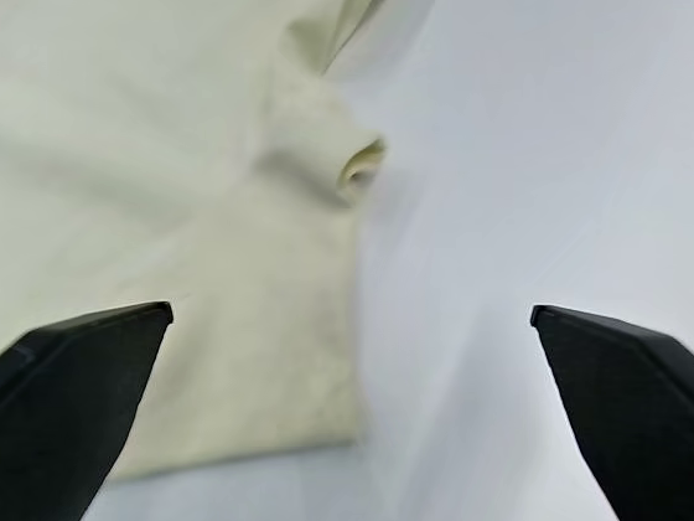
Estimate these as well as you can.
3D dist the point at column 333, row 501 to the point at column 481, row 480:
2 in
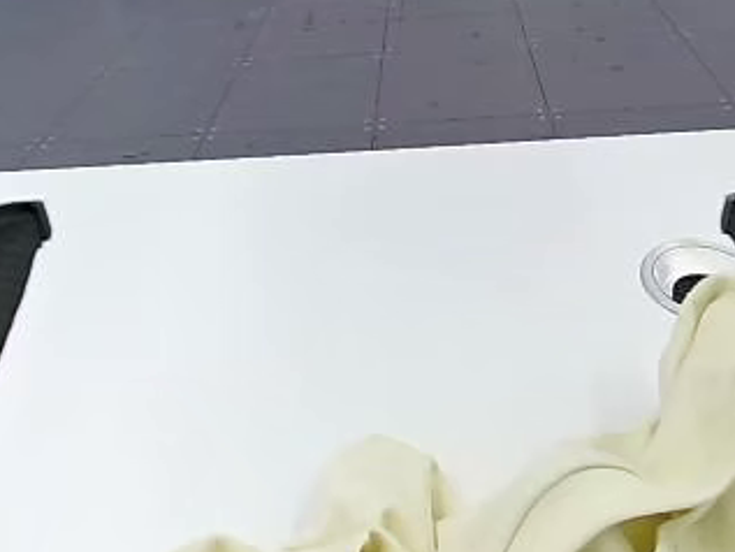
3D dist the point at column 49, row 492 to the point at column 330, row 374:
5 in
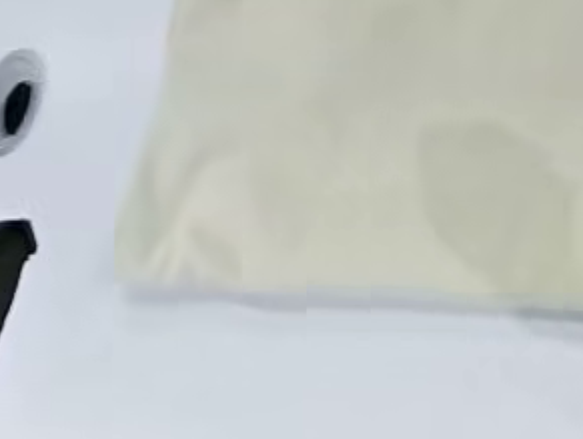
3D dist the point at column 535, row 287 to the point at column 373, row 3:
5 in
